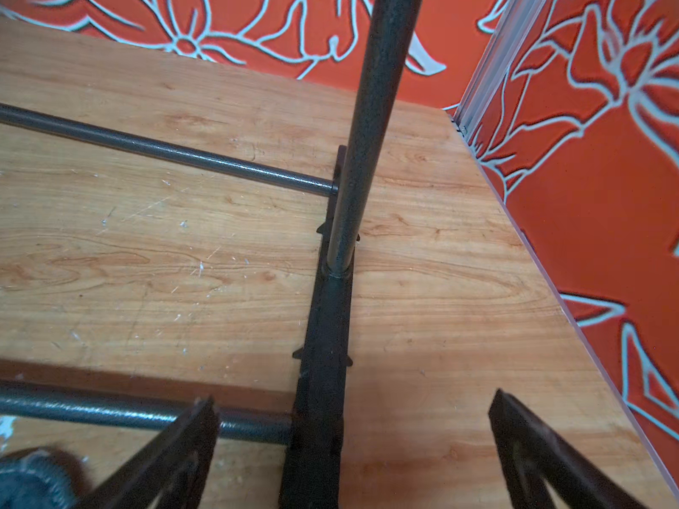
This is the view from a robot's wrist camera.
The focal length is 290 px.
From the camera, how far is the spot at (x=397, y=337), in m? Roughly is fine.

Its depth is about 0.20 m.

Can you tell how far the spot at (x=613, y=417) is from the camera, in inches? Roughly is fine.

8 in.

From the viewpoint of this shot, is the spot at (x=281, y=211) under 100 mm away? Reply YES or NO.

NO

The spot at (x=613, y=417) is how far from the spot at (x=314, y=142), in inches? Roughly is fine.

They're about 14 in apart.

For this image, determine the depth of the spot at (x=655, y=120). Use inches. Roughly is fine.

Maybe 9 in.

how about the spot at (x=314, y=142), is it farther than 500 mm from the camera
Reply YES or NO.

NO

